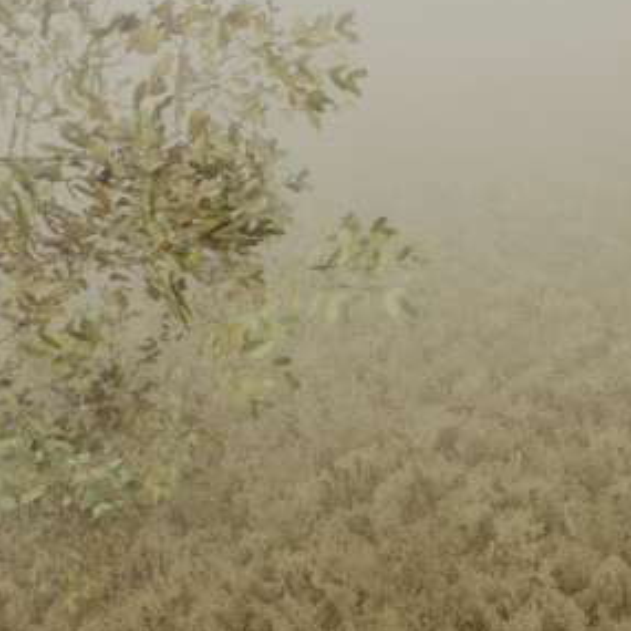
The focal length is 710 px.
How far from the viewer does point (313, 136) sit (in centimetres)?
2648

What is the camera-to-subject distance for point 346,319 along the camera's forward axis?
4.14 metres

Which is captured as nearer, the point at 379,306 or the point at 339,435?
the point at 339,435

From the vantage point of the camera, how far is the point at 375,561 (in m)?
7.36

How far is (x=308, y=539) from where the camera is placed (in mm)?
7829

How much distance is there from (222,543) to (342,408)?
262 cm

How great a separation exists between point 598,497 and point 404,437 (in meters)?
2.67

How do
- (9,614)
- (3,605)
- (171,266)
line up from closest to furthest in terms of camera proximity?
(171,266) → (9,614) → (3,605)

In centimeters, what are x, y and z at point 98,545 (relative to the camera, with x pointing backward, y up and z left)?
(-646, -187, 179)

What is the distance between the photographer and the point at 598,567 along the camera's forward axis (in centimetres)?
711

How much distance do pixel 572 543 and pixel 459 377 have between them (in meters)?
4.02

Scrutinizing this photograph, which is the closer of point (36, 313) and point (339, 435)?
point (36, 313)

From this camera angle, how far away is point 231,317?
4449mm

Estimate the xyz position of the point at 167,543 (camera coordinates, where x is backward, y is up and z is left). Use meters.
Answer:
(-7.99, -2.30, 1.51)

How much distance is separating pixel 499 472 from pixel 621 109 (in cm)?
2114

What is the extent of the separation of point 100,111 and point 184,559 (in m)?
4.75

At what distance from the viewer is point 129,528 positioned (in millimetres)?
9184

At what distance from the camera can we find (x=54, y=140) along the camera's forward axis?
34085 millimetres

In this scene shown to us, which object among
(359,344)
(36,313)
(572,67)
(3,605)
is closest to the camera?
(36,313)

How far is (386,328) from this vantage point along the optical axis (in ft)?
39.1

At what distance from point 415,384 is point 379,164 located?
13.4 m

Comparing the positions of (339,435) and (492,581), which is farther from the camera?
(339,435)
